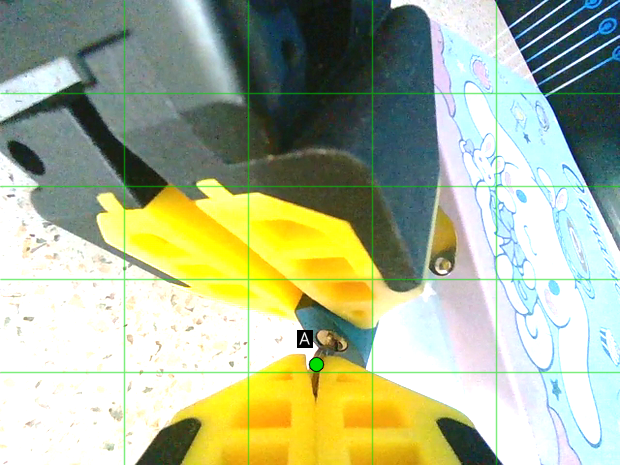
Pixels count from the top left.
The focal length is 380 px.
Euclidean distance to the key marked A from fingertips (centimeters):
1
